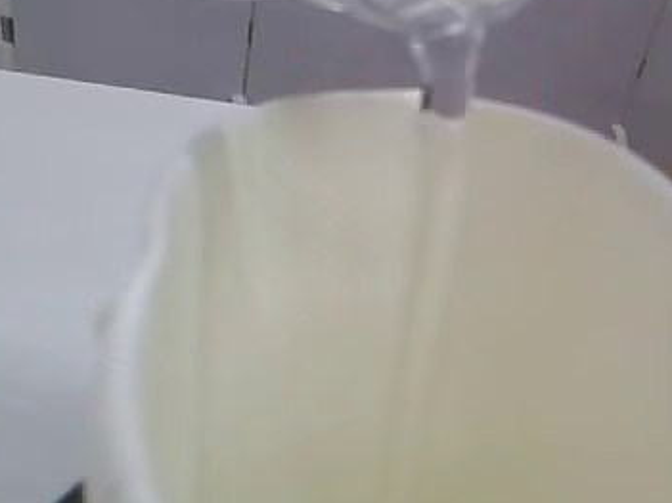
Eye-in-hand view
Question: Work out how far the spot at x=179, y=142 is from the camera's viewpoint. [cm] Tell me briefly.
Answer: Approximately 45 centimeters.

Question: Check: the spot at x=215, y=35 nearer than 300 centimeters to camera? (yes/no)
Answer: yes

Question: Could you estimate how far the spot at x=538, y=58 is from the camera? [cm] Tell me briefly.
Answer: The depth is 171 centimeters.

